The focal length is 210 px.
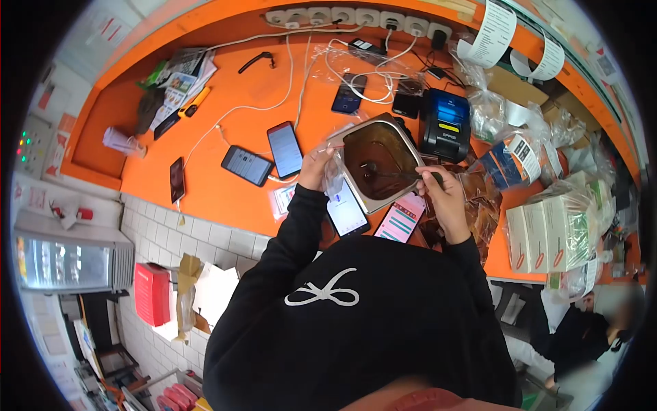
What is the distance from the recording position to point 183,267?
799 millimetres

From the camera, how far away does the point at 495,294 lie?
1.004 m

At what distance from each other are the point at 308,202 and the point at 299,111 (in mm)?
317

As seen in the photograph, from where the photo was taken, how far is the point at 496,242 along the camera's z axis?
0.426m

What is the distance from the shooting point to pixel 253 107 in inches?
21.73

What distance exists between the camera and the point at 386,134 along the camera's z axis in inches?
16.78

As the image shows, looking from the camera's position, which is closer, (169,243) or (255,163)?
(255,163)

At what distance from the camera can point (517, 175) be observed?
353mm

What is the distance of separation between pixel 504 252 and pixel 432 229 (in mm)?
241

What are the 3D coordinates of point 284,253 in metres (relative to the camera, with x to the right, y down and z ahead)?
(-0.082, 0.064, 0.352)

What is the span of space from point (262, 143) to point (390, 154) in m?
0.337

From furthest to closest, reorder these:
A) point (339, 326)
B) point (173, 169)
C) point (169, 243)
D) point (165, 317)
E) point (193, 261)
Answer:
point (169, 243)
point (193, 261)
point (165, 317)
point (173, 169)
point (339, 326)

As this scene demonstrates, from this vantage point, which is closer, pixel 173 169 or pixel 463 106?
pixel 463 106

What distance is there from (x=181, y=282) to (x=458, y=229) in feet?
3.463

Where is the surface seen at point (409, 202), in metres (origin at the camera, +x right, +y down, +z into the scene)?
(0.176, -0.032, 0.462)

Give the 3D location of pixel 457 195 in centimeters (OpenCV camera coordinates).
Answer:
(20.3, -3.3, 29.9)

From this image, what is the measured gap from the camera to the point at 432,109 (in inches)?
16.56

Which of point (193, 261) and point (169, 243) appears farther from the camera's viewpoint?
point (169, 243)

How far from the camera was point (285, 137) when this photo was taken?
519mm

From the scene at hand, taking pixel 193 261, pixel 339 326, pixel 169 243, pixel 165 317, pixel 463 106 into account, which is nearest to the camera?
pixel 339 326

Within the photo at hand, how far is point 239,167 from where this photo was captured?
52.2cm

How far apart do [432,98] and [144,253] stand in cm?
232.1

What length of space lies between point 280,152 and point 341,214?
225 mm
